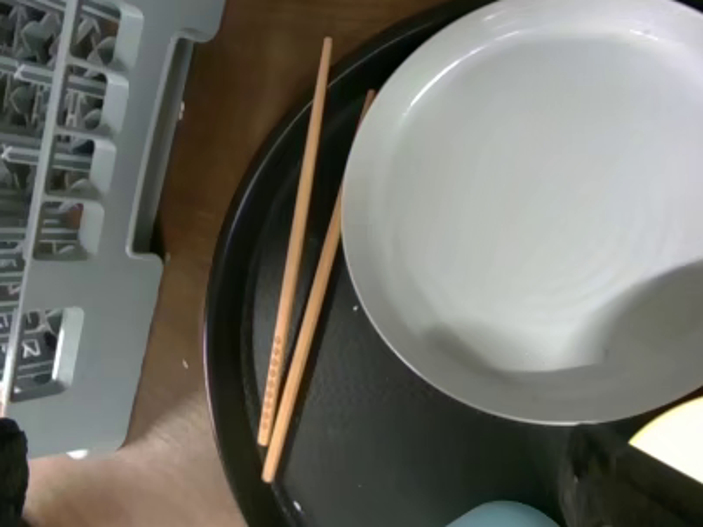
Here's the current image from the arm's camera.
I'm wondering how far the spot at pixel (526,180) is from the spot at pixel (234,70).
A. 20.2 centimeters
B. 37.8 centimeters
A
Please tell me whether the spot at pixel (176,192) or the spot at pixel (366,206) is farther from the camera.
A. the spot at pixel (176,192)
B. the spot at pixel (366,206)
A
How far from the camera would you say the spot at pixel (234,70) is?
A. 67.9 centimeters
B. 36.2 centimeters
B
From where this photo was taken, how far away is the spot at pixel (526,180)?
A. 47.5 centimeters
B. 27.2 centimeters
B
Q: distance between the spot at pixel (176,192) and the spot at pixel (474,435)?
A. 10.7 centimeters
B. 25.0 centimeters
C. 16.4 centimeters
B
